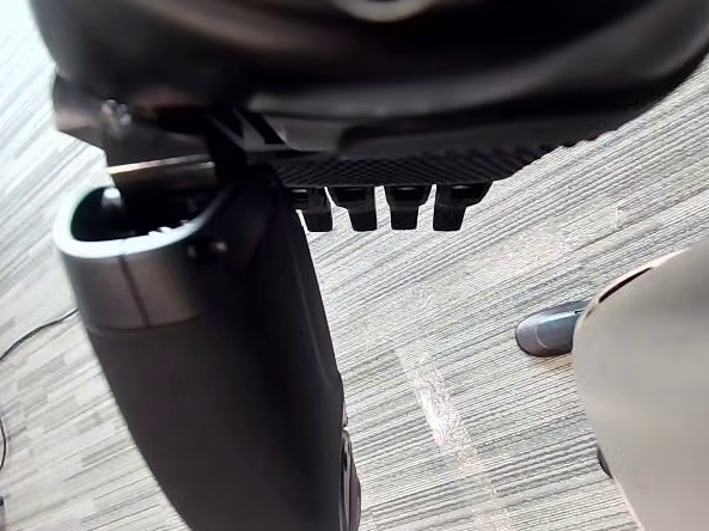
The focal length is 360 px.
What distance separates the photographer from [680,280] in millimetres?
109

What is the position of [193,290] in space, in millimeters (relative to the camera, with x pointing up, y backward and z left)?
(-3, -45, 20)

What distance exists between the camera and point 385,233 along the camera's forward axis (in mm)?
652

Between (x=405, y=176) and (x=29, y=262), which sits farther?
(x=29, y=262)

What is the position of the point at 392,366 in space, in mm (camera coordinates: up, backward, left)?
(-177, -620, -67)

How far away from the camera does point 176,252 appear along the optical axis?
0.044m

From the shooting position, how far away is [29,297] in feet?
3.221

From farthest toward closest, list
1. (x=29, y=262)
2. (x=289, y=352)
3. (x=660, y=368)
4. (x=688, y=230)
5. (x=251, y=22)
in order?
(x=29, y=262)
(x=688, y=230)
(x=660, y=368)
(x=289, y=352)
(x=251, y=22)

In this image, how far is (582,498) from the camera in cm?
49.9

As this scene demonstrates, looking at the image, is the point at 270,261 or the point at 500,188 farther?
the point at 500,188

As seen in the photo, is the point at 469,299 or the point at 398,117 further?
the point at 469,299

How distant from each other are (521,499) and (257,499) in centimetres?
62.5

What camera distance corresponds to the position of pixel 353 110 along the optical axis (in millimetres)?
47

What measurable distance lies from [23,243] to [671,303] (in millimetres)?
1356

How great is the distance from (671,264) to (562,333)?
0.464 metres

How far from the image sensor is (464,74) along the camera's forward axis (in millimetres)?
43

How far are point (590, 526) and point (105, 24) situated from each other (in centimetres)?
70.6

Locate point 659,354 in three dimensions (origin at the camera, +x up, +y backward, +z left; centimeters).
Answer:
(-2.7, -10.4, -9.1)

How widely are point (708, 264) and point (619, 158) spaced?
0.546 meters

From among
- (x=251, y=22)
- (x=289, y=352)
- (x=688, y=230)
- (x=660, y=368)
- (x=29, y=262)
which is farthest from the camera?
(x=29, y=262)

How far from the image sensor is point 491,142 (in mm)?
55

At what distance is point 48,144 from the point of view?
3.299 ft

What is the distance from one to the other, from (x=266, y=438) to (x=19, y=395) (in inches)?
51.43
